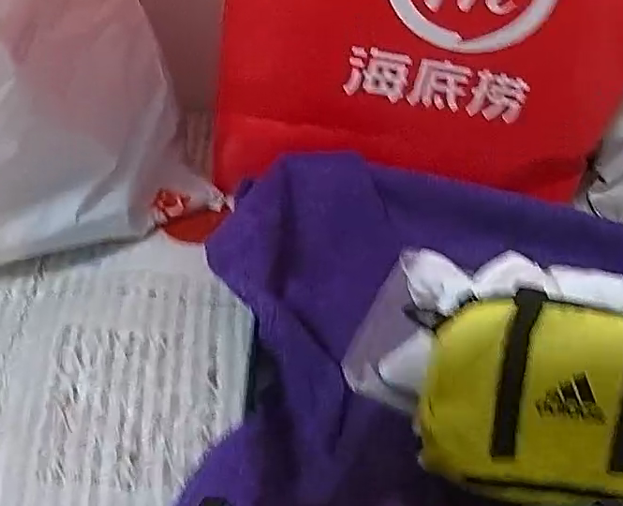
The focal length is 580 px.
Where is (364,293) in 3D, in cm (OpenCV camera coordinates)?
(2.7, 2.0, 28.6)

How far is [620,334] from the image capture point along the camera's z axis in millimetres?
183

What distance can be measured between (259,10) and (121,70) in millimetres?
71

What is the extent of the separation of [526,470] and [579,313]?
0.063 meters

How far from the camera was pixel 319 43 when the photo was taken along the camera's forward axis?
0.278 m

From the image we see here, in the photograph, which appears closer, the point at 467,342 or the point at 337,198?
the point at 467,342

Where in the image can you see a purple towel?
[310,306]

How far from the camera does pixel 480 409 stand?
0.194 metres

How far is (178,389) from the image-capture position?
0.795ft

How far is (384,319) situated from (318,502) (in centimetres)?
9.7

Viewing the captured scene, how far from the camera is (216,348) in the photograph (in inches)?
10.25

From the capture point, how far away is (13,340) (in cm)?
24.5

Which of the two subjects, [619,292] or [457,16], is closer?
[619,292]

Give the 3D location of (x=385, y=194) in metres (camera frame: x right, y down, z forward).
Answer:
(0.040, -0.033, 0.317)

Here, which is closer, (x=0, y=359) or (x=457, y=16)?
(x=0, y=359)

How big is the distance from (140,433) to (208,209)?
14.4 cm

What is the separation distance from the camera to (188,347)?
0.258 m

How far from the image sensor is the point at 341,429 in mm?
225
